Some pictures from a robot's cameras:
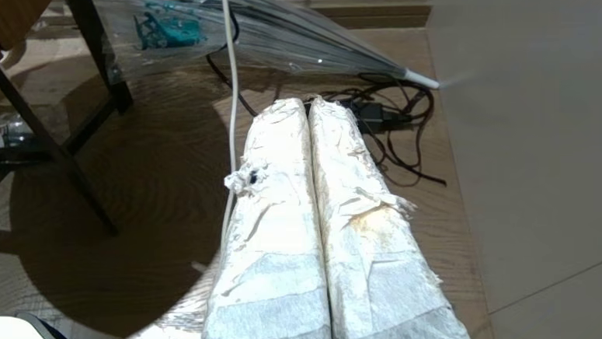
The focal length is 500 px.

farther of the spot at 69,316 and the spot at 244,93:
spot at 244,93
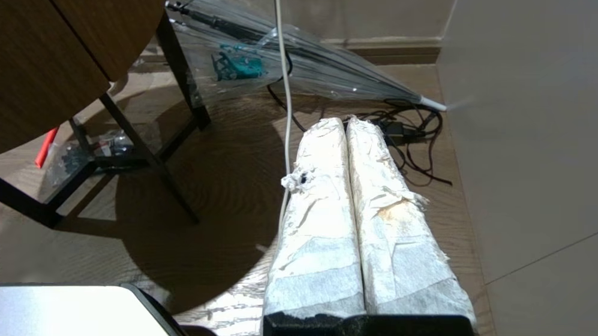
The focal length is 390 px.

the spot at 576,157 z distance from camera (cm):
41.4
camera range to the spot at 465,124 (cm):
69.4
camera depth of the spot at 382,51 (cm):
83.5
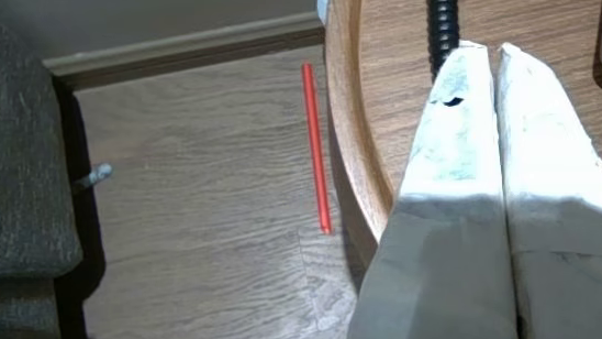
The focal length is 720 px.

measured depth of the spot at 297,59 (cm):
101.6
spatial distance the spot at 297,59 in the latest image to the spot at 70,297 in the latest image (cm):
41.7
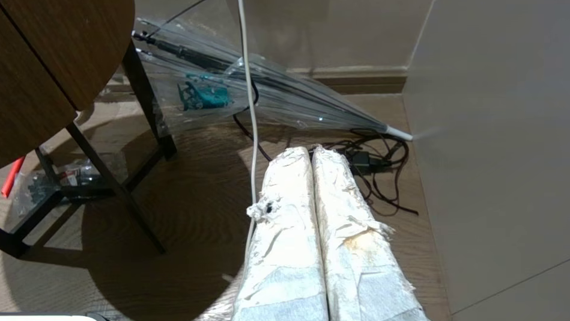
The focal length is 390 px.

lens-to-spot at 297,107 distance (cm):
83.3
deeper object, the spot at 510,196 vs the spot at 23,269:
spot at 23,269
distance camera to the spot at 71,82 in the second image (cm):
33.1
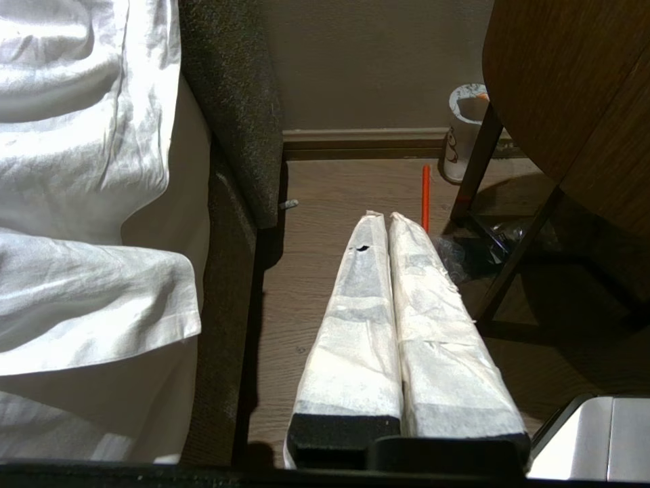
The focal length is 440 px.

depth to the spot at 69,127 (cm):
25.0
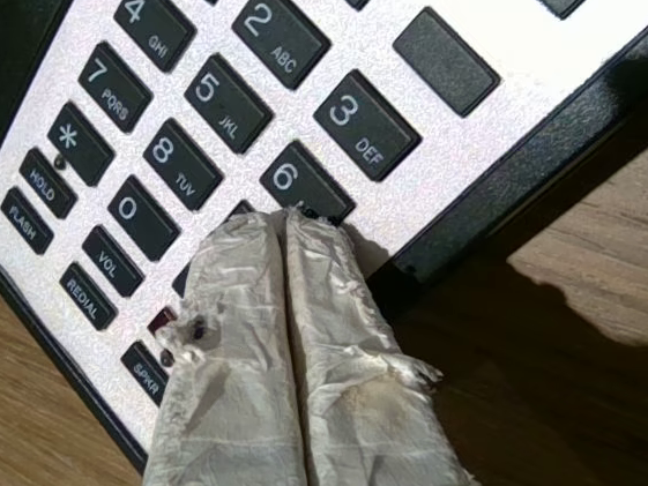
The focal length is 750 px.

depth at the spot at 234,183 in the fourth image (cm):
84.1
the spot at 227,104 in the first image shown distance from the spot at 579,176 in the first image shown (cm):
56.7
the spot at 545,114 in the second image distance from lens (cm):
46.0
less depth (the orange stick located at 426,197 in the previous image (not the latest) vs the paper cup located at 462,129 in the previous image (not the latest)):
paper cup
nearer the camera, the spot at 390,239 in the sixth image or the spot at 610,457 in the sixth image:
spot at 390,239 in the sixth image
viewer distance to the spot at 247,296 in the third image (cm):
91.8
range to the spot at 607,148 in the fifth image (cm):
29.8
